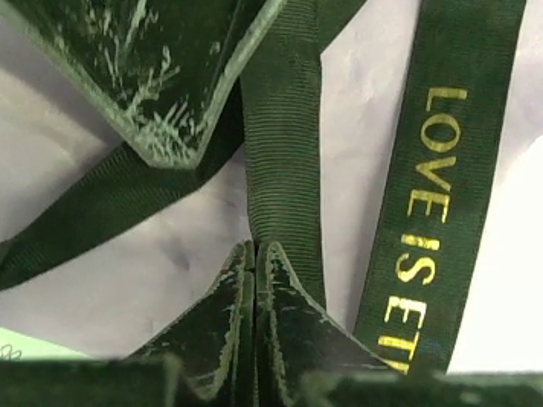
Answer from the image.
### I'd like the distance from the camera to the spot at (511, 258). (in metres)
0.146 metres

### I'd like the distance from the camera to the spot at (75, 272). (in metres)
0.161 metres

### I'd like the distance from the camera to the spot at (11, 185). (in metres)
0.153 metres

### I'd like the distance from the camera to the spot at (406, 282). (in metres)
0.150 metres

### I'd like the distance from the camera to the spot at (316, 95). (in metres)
0.152 metres

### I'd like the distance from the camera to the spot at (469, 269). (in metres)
0.147 metres

